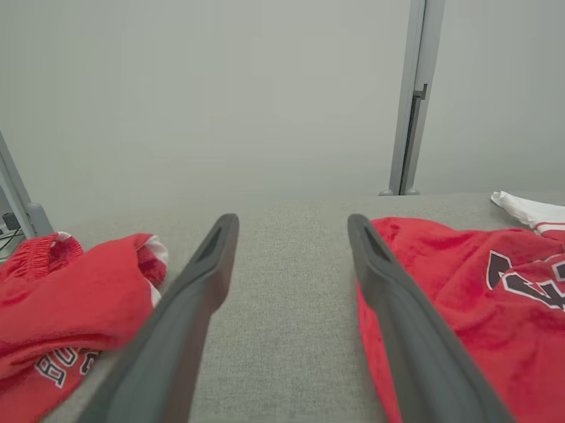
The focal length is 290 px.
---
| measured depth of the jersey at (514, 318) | 8 in |
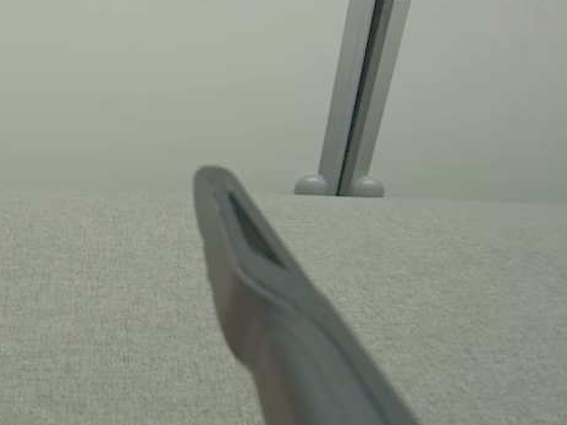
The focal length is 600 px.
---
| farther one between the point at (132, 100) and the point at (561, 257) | the point at (132, 100) |
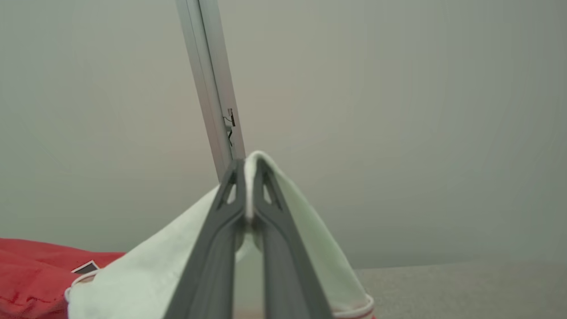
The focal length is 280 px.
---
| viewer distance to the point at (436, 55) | 18 in |
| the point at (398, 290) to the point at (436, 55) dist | 14 in |
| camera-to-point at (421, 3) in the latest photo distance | 17 in |
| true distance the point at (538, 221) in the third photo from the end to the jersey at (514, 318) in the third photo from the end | 8 in |
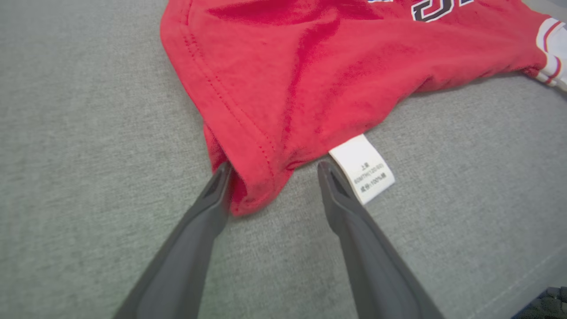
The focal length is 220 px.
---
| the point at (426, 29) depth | 7 in |
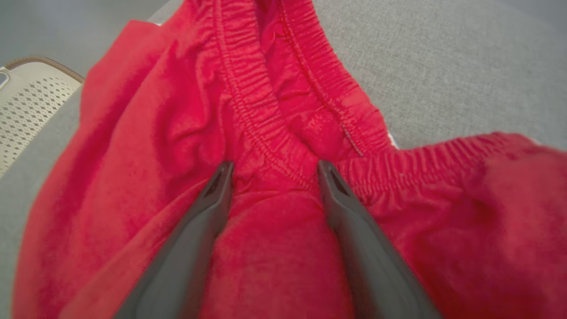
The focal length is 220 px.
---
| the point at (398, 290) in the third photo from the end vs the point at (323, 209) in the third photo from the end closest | the point at (398, 290) in the third photo from the end |
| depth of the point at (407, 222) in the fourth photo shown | 4 in |
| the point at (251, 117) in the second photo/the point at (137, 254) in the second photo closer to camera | the point at (137, 254) in the second photo |
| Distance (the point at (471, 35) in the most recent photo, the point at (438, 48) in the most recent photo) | 1 in |
